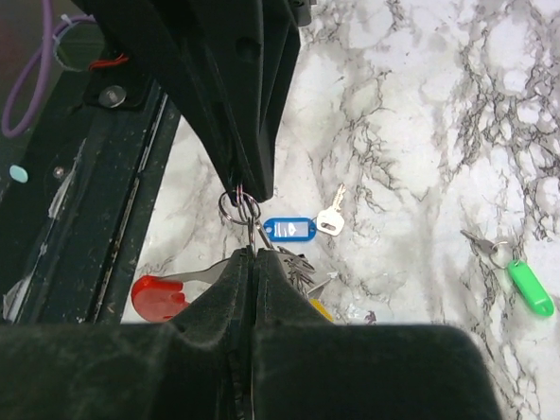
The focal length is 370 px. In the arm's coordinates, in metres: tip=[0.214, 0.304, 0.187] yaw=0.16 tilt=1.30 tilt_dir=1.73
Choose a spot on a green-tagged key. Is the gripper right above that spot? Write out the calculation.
Green-tagged key: pixel (537, 297)
Where the gripper would land: (274, 322)
Error right in the image ≈ 0.213 m
Error up in the image ≈ 0.013 m
Image right, in the arm's axes = (cos(yaw), sin(yaw)) = (cos(0.16), sin(0.16)) = (0.987, 0.159)
Image up, in the arm's axes = (-sin(yaw), cos(yaw)) = (-0.159, 0.987)
Move = error right · image right + error up · image up = 0.213 · (0.987, 0.159) + 0.013 · (-0.159, 0.987) = (0.208, 0.047) m
New position = tip + move = (0.214, 0.304) + (0.208, 0.047) = (0.422, 0.351) m
Distance to move = √(0.208² + 0.047²) = 0.213 m
Lined up (within 0.02 m)? 0.213 ≥ 0.02, so no
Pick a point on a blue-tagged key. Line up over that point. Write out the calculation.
Blue-tagged key: pixel (281, 229)
Where the gripper would land: (274, 322)
Error right in the image ≈ 0.007 m
Error up in the image ≈ 0.082 m
Image right, in the arm's axes = (cos(yaw), sin(yaw)) = (cos(0.16), sin(0.16)) = (0.987, 0.159)
Image up, in the arm's axes = (-sin(yaw), cos(yaw)) = (-0.159, 0.987)
Move = error right · image right + error up · image up = 0.007 · (0.987, 0.159) + 0.082 · (-0.159, 0.987) = (-0.006, 0.082) m
New position = tip + move = (0.214, 0.304) + (-0.006, 0.082) = (0.208, 0.386) m
Distance to move = √((-0.006)² + 0.082²) = 0.082 m
Lined up before moving (within 0.02 m)? 0.082 ≥ 0.02, so no
